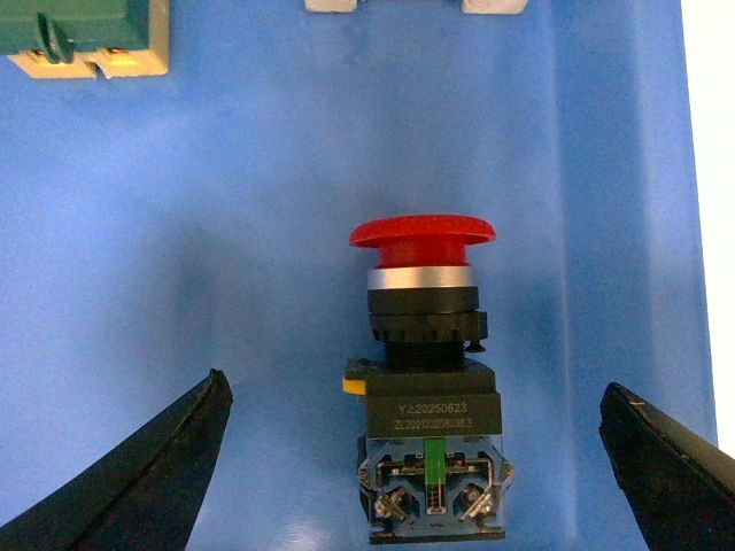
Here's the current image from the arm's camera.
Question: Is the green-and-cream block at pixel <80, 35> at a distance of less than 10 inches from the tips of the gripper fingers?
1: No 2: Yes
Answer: 2: Yes

